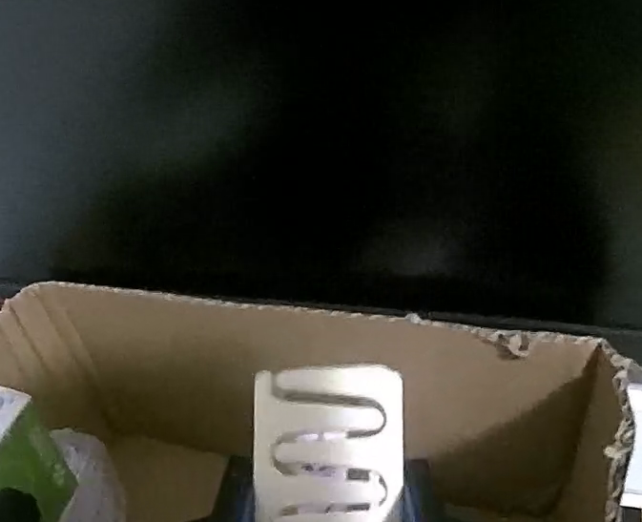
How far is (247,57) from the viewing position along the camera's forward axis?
15.2cm

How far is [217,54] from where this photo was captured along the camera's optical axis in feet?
0.506

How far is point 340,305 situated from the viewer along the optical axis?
0.199 metres

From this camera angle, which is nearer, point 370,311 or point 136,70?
point 136,70

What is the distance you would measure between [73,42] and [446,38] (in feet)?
0.363

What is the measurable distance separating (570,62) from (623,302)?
0.077 meters

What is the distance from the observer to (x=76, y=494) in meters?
0.195

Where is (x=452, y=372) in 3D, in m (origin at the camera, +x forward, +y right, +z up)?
(0.183, 0.042, -0.035)

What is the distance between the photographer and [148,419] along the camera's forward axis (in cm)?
27.1

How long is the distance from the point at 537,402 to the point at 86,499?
16.9cm

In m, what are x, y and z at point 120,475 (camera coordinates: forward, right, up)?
(0.267, -0.101, -0.105)

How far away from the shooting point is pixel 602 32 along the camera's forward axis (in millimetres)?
121

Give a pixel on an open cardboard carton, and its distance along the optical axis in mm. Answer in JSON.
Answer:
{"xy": [234, 323], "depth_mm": 204}

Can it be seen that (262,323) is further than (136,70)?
Yes

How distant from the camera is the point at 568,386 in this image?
0.171 meters

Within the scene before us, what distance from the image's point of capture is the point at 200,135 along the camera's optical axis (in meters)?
0.172

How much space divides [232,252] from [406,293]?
2.37 inches
